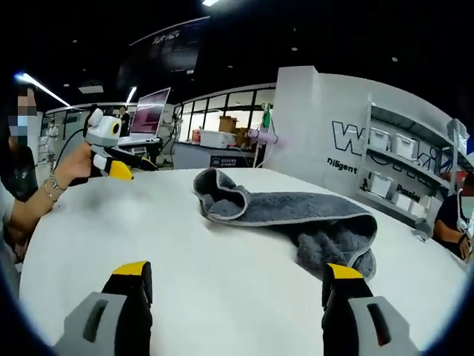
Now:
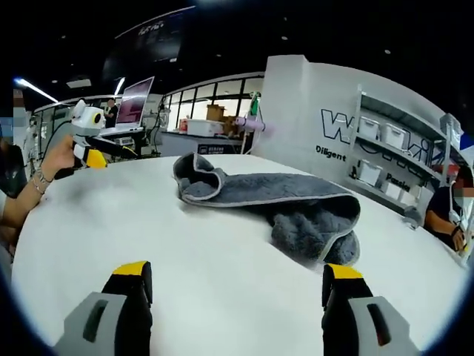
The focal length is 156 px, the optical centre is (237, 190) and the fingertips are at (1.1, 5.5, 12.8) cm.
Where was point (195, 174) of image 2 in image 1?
[219, 192]
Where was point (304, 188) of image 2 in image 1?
[326, 207]
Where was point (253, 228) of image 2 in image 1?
[279, 248]
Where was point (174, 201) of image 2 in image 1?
[197, 218]
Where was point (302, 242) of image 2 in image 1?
[326, 261]
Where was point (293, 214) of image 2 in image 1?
[316, 234]
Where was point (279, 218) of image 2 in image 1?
[303, 238]
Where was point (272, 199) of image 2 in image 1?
[297, 219]
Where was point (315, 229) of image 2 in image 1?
[337, 248]
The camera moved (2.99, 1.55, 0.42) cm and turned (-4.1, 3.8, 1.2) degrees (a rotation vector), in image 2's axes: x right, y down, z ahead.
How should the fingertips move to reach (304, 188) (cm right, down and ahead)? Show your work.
In image 1: (326, 207)
Lens distortion: too large to triangulate
Depth ≈ 27.2 cm
Right of the camera ≈ 12.4 cm
Down from the camera ≈ -0.4 cm
Offset = (right, down, depth) - fingertips = (12.4, -0.4, 27.2) - (1.1, 5.5, 12.8) = (11.3, -5.9, 14.4) cm
Between the fingers? no
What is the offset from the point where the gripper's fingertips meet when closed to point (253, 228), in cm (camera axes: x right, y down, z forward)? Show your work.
In image 1: (279, 248)
Lens distortion: too large to triangulate
Depth ≈ 26.4 cm
Right of the camera ≈ 2.8 cm
Down from the camera ≈ 6.7 cm
Offset = (right, down, depth) - fingertips = (2.8, 6.7, 26.4) - (1.1, 5.5, 12.8) = (1.7, 1.2, 13.6) cm
Between the fingers? no
